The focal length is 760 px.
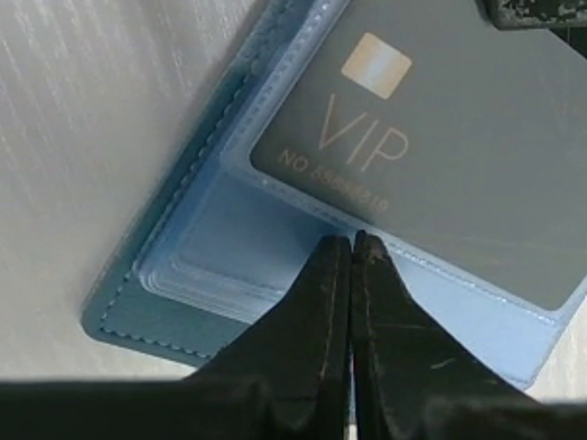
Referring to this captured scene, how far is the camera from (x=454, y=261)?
0.155 meters

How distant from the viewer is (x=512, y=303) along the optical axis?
0.165 meters

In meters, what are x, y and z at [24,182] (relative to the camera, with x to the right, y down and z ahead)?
(-0.045, -0.007, 0.130)

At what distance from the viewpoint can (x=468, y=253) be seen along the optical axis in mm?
155

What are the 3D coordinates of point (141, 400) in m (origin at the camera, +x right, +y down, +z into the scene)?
(-0.007, 0.008, 0.035)

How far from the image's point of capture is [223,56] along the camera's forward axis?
12.9cm

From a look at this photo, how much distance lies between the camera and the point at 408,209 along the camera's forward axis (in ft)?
0.479

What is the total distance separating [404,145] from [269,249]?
32 millimetres

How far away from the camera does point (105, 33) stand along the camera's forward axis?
122 millimetres

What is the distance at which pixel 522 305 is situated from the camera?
0.166m

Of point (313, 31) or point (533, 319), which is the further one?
point (533, 319)

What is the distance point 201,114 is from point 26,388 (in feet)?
0.330

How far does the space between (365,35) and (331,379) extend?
68mm

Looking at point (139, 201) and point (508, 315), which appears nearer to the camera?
point (139, 201)

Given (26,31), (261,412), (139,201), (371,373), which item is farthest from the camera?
(139,201)

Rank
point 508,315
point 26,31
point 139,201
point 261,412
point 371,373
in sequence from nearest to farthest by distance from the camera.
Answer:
point 261,412 → point 371,373 → point 26,31 → point 139,201 → point 508,315

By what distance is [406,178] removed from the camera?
0.143 meters

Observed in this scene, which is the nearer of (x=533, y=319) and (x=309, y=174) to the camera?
(x=309, y=174)

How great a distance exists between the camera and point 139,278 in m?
0.142

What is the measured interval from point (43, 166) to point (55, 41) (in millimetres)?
22

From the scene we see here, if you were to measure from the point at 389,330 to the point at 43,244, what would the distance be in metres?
0.070

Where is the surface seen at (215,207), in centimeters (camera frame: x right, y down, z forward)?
(-1.4, -0.2, 13.8)

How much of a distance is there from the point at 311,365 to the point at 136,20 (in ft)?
0.219
